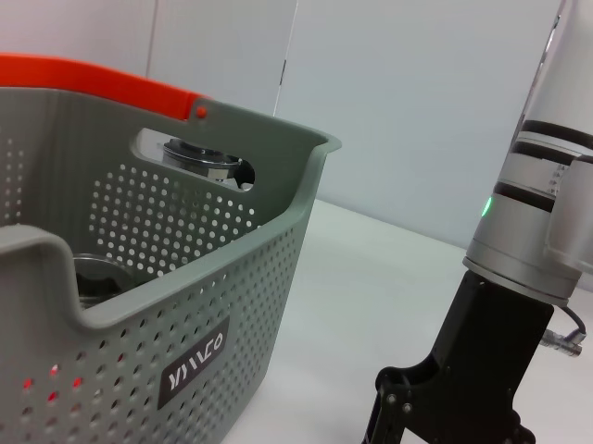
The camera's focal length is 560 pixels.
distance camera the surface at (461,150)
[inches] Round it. 34 inches or so.
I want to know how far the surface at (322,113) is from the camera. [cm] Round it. Maybe 93 centimeters.
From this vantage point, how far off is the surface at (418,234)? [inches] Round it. 35 inches, roughly.
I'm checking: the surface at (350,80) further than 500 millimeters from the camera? yep
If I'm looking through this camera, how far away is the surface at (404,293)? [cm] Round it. Looks like 65 centimeters.
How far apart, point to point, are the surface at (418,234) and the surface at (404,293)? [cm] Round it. My estimate is 26 centimeters.
